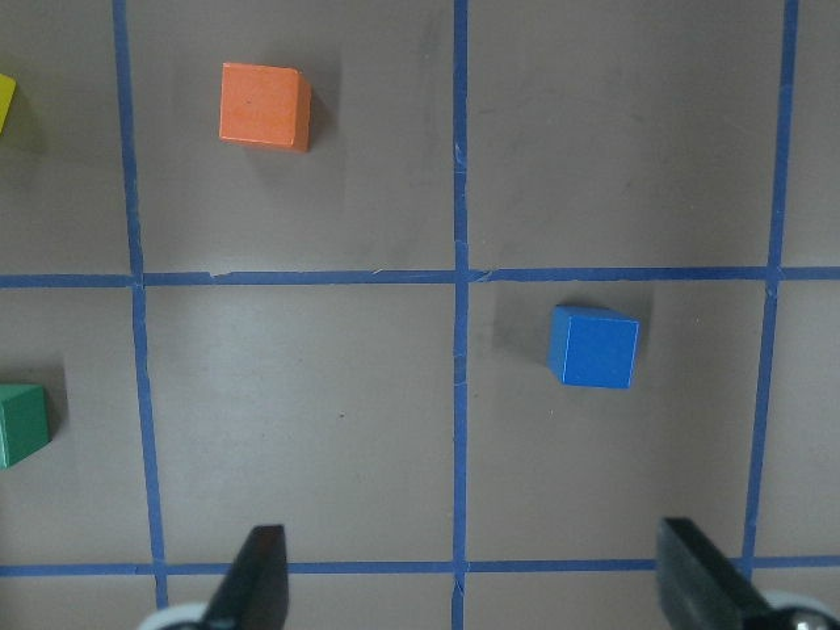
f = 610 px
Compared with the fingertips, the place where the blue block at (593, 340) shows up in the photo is higher.
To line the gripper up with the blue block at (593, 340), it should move 11 cm to the right and 2 cm up.
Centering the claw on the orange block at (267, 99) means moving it 11 cm to the left and 18 cm up.
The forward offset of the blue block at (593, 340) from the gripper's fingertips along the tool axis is 26 cm.
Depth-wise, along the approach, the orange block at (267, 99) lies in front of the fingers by 25 cm.
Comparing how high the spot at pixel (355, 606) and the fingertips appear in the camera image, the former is lower.
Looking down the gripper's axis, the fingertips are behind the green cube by 29 cm.
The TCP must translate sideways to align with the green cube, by 31 cm to the left.
